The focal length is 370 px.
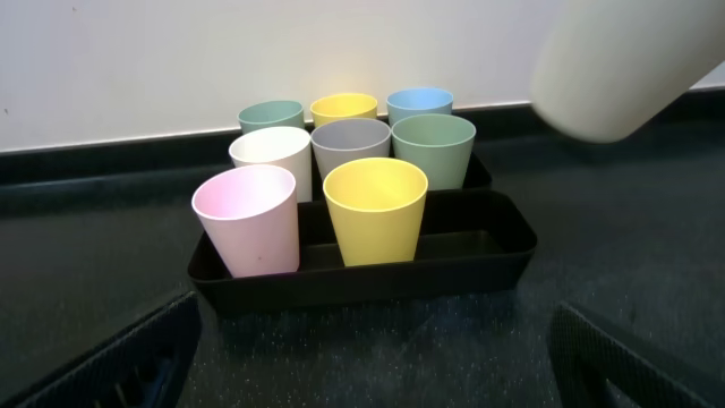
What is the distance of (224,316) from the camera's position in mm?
309

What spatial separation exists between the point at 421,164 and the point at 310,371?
0.687 ft

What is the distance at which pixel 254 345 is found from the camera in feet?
0.934

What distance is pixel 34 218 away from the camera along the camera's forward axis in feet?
1.549

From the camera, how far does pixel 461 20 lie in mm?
513

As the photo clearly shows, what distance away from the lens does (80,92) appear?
1.738 feet

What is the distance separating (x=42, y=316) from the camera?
324 mm

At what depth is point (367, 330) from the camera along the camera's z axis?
28.9 centimetres

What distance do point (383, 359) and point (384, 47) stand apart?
16.81 inches

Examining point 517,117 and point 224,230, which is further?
point 517,117

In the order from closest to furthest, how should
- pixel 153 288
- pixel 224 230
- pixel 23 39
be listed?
pixel 224 230 → pixel 153 288 → pixel 23 39

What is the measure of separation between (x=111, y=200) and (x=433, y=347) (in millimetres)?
461

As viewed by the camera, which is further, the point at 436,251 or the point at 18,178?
the point at 18,178

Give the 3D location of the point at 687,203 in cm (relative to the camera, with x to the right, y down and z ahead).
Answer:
(36.6, -0.2, 40.2)

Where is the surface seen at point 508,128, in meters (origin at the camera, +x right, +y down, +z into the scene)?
(0.237, -0.120, 0.571)

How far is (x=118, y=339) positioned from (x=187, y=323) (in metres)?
0.019

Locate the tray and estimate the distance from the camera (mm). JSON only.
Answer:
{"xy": [363, 278], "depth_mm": 289}

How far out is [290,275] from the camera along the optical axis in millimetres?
281
